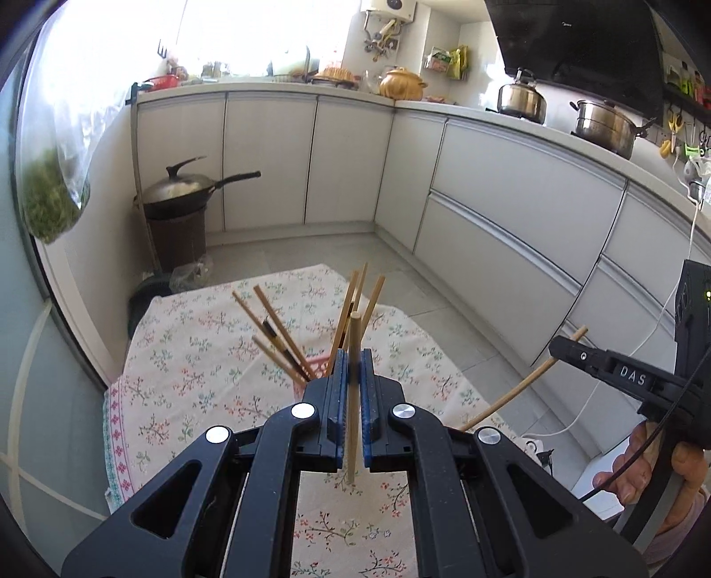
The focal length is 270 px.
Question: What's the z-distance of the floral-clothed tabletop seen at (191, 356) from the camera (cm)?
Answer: 41.2

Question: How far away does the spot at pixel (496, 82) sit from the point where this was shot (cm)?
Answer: 108.1

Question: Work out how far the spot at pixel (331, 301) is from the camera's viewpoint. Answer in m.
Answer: 0.590

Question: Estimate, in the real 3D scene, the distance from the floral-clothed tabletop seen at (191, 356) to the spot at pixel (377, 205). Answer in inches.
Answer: 50.3

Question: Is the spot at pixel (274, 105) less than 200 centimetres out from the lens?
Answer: yep

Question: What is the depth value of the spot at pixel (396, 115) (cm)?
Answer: 115.7

